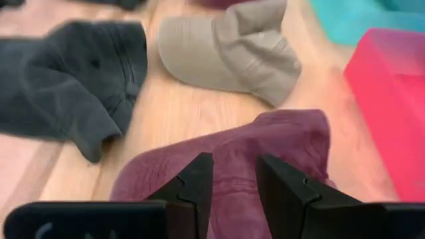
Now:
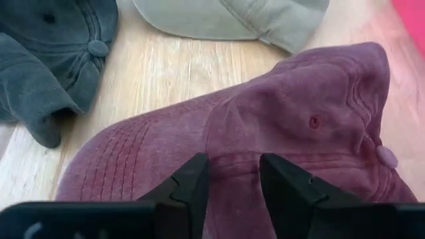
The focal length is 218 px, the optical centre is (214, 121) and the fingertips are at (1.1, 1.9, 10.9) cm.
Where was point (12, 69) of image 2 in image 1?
[80, 104]
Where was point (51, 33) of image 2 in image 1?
[97, 75]
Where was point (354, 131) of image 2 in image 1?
[308, 167]
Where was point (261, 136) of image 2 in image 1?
[248, 168]
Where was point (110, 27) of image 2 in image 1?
[140, 73]
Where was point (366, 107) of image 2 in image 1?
[317, 152]
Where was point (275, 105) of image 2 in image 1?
[258, 148]
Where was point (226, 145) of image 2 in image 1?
[225, 173]
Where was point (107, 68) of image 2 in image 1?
[137, 105]
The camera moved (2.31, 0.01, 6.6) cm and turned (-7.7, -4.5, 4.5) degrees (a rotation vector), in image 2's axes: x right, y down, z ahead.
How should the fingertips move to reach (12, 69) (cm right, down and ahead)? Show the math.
Same point in image 1: (80, 104)
Lens distortion: small
Corrected for the turn = (80, 104) rotated by (7.7, 4.5, -4.5) degrees = (99, 85)
Disparity in x = 99 − 12 = 87 px
Pixels from centre = 99 − 214 = -115 px
Depth = (focal length × move right − pixels from centre × move ahead) ÷ disparity = (218 × 2.31 − (-115) × 6.6) ÷ 87 = (503.58 − (-759)) ÷ 87 = 1262.58 ÷ 87 = 14.5 cm
Right of the camera ≈ -13.6 cm
Down from the camera ≈ -3.5 cm
Offset = (right, down, depth) − fingertips = (-13.6, -3.5, 14.5) − (1.1, 1.9, 10.9) = (-14.7, -5.4, 3.6) cm
Between the fingers? no
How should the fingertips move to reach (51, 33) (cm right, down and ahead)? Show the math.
Same point in image 1: (97, 75)
Lens distortion: small
Corrected for the turn = (97, 75) rotated by (7.7, 4.5, -4.5) degrees = (110, 55)
Disparity in x = 110 − 51 = 59 px
Pixels from centre = 110 − 214 = -104 px
Depth = (focal length × move right − pixels from centre × move ahead) ÷ disparity = (218 × 2.31 − (-104) × 6.6) ÷ 59 = (503.58 − (-686.4)) ÷ 59 = 1189.98 ÷ 59 = 20.2 cm
Right of the camera ≈ -15.3 cm
Down from the camera ≈ -8.3 cm
Offset = (right, down, depth) − fingertips = (-15.3, -8.3, 20.2) − (1.1, 1.9, 10.9) = (-16.4, -10.2, 9.3) cm
Between the fingers? no
